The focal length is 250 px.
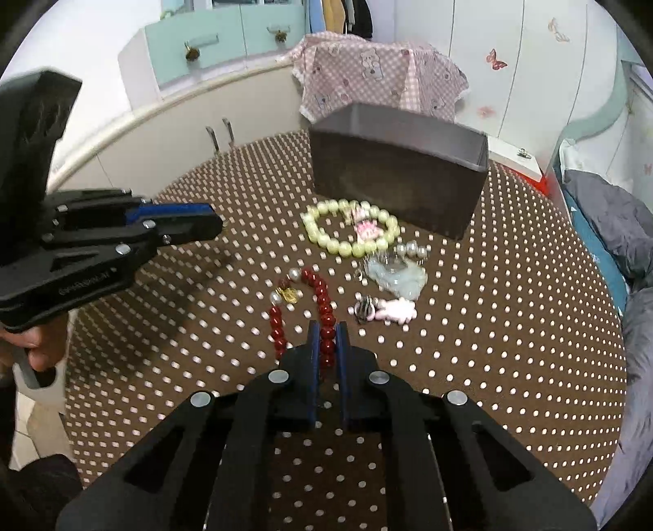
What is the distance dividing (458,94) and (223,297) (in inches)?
55.78

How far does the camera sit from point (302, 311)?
155mm

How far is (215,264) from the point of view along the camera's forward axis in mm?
182

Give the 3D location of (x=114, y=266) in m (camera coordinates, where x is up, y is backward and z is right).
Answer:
(0.000, -0.078, -0.089)

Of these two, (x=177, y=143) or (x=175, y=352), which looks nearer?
(x=175, y=352)

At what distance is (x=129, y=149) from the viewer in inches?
17.95

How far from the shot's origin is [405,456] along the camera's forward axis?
0.138ft

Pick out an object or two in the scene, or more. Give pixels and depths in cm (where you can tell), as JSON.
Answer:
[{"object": "cream bead bracelet", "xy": [350, 248]}, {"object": "dark red bead bracelet", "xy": [277, 322]}, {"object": "pink charm", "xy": [400, 310], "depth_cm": 14.4}, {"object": "open dark box", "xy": [396, 184], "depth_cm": 17.9}]

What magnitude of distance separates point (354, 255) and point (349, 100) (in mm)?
909

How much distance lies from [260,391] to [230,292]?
0.112 meters

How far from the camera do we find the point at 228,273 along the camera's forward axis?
176mm

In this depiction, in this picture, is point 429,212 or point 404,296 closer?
point 404,296

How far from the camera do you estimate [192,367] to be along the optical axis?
0.131 metres

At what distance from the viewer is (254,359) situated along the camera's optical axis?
0.135m

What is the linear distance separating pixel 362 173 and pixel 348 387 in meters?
0.161

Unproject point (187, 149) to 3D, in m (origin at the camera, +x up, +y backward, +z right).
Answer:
(0.349, -0.615, -0.411)

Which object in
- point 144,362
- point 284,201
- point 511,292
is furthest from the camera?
point 284,201

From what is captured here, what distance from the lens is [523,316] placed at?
0.454ft
